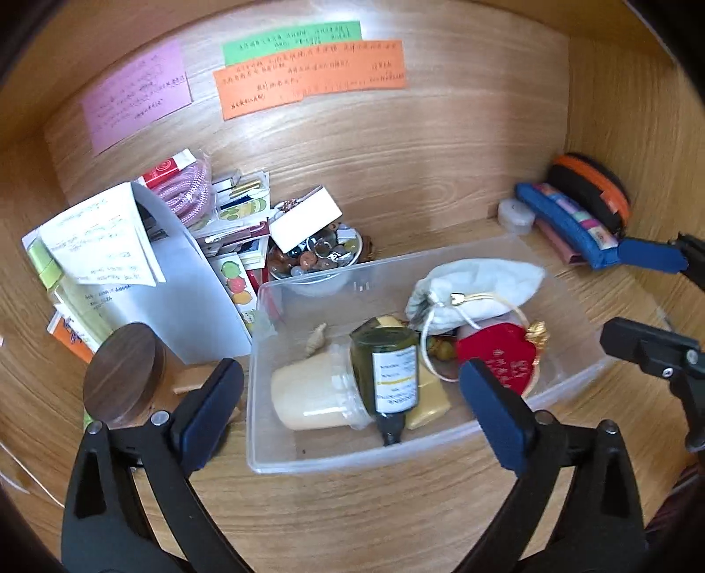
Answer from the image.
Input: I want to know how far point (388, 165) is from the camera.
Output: 12.2 in
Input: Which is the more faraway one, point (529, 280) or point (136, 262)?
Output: Point (529, 280)
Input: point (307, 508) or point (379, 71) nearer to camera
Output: Point (307, 508)
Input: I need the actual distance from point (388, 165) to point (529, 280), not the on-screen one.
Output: 8.8 in
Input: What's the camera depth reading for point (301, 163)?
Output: 10.2 in
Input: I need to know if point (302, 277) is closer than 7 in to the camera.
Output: No
